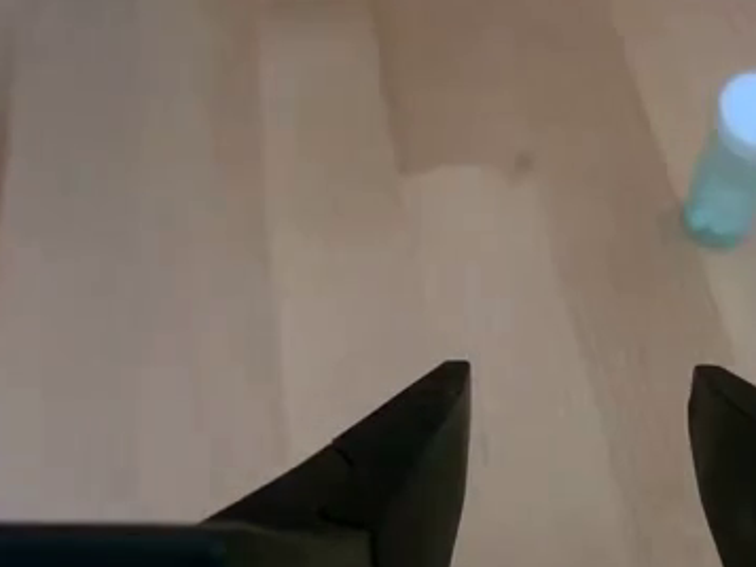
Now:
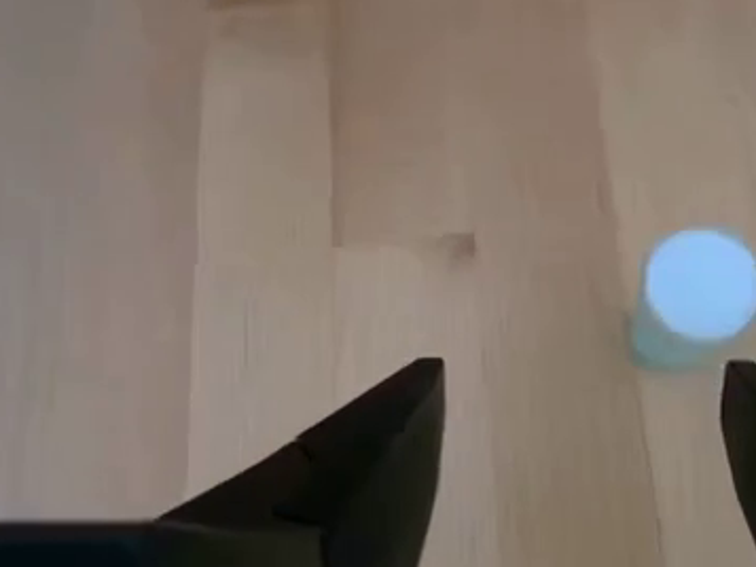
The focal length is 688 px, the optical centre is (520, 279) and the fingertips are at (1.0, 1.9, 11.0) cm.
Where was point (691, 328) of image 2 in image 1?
out of view
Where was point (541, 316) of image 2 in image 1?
[601, 213]
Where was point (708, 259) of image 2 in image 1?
out of view
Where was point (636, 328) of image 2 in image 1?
[694, 206]
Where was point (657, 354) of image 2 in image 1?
[723, 221]
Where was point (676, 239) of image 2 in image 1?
[738, 81]
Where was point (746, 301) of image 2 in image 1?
out of view
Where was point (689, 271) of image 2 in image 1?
out of view
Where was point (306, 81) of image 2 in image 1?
[354, 45]
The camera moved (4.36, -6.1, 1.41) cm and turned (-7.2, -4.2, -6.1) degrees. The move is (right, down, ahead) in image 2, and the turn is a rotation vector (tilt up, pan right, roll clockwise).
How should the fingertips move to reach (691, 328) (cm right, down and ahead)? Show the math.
Match in image 1: out of view, so can't triangulate
Depth ~ 15.8 cm
Right of the camera = (x - centre x) * depth / focal length = (691 - 520) * 15.8 / 688 = 3.9 cm
Down from the camera = (y - centre y) * depth / focal length = (328 - 279) * 15.8 / 688 = 1.1 cm
Offset = (right, down, depth) - fingertips = (3.9, 1.1, 15.8) - (1.0, 1.9, 11.0) = (2.9, -0.8, 4.8) cm
Between the fingers? no
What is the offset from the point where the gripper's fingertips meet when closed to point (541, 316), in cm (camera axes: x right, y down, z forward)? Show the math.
Match in image 1: (601, 213)
Lens distortion: small
Corrected for the turn = (601, 213) rotated by (7.2, 4.2, 6.1) degrees = (666, 135)
Parallax in y = 135 - 316 = -181 px
Pixels from centre = 135 - 279 = -144 px
Depth = (focal length * move down - pixels from centre * move ahead) / parallax = (688 * (-6.1) - (-144) * 1.41) / (-181) = (-4196.8 - (-203.04)) / (-181) = -3993.76 / (-181) = 22.1 cm
Right of the camera = (x - centre x) * depth / focal length = (541 - 520) * 22.1 / 688 = 0.7 cm
Down from the camera = (y - centre y) * depth / focal length = (316 - 279) * 22.1 / 688 = 1.2 cm
Offset = (right, down, depth) - fingertips = (0.7, 1.2, 22.1) - (1.0, 1.9, 11.0) = (-0.3, -0.7, 11.1) cm
Between the fingers? no
